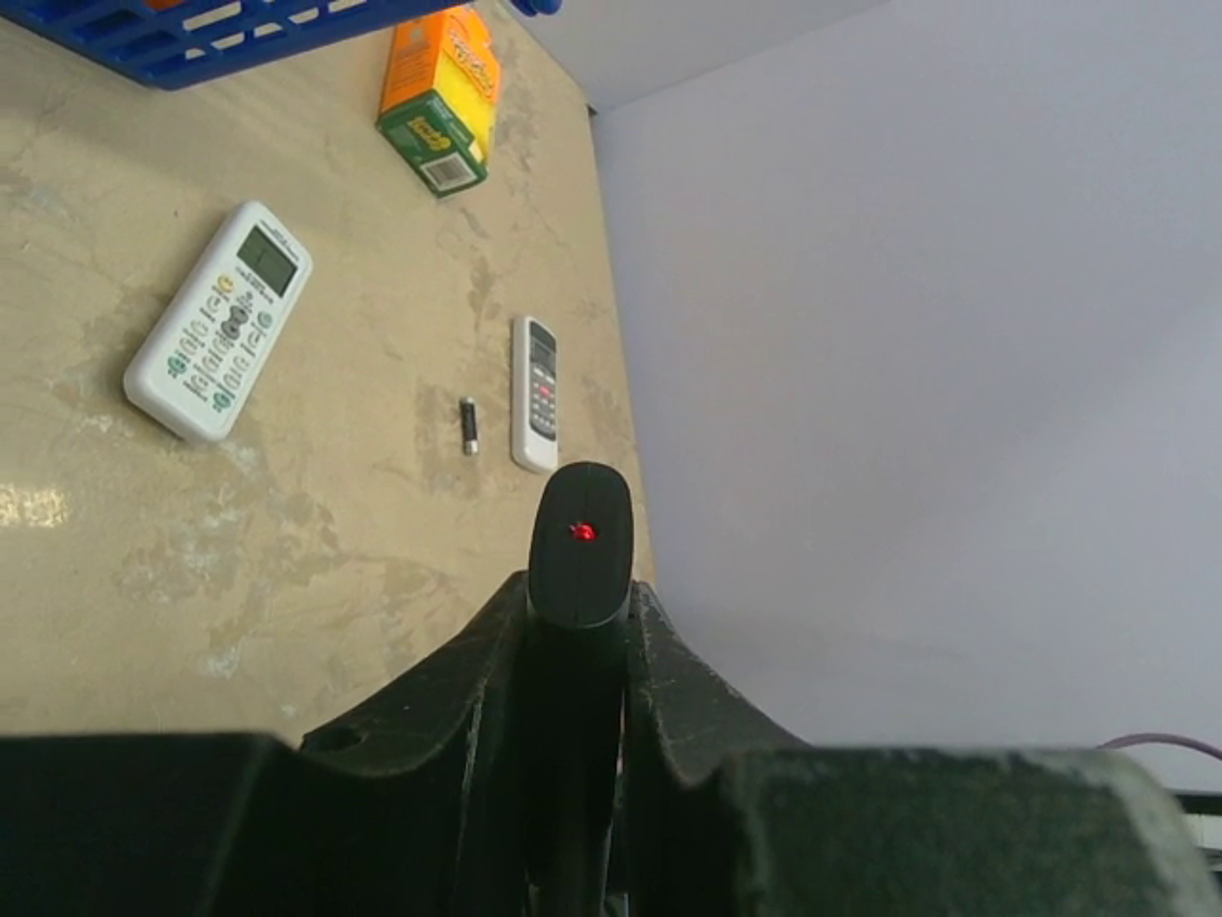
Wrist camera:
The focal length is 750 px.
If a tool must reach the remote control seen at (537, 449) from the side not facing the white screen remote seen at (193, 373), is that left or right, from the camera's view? right
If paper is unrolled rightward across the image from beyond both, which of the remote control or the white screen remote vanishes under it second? the remote control
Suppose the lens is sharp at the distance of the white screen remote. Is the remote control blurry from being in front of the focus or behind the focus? behind the focus
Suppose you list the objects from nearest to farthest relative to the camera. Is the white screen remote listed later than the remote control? no
